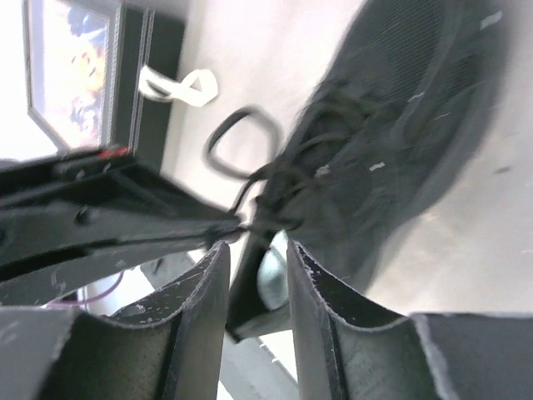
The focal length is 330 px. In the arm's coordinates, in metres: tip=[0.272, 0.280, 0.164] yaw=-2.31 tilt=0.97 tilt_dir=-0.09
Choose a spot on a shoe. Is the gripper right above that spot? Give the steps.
Shoe: at (389, 128)
Spot straight below the gripper: (318, 228)
Error right in the picture: about 0.029 m
Error up in the picture: about 0.056 m
Picture right, in the arm's axes = (cos(yaw), sin(yaw)) = (cos(-2.31), sin(-2.31)) = (-0.674, -0.739)
Picture up, in the arm's axes = (-sin(yaw), cos(yaw)) = (0.739, -0.674)
Move = error right * picture right + error up * picture up = 0.029 * (-0.674, -0.739) + 0.056 * (0.739, -0.674) = (0.022, -0.059) m
Goal = tip + move = (0.272, 0.280) + (0.022, -0.059) = (0.294, 0.221) m
Distance to move = sqrt(0.022^2 + (-0.059)^2) = 0.063 m
Lined up (within 0.02 m)? 0.063 >= 0.02, so no
